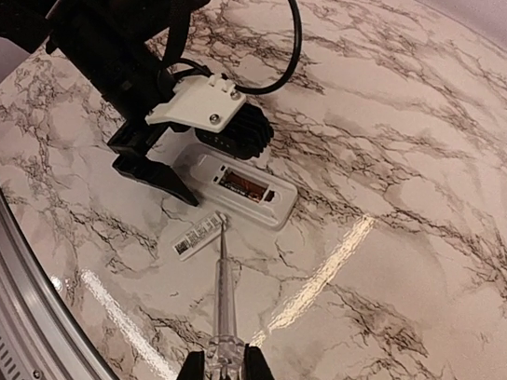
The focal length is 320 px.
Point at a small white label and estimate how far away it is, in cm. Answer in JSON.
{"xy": [205, 231], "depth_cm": 31.6}
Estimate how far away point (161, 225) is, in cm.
32.8
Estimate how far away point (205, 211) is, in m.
0.325
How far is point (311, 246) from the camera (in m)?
0.290
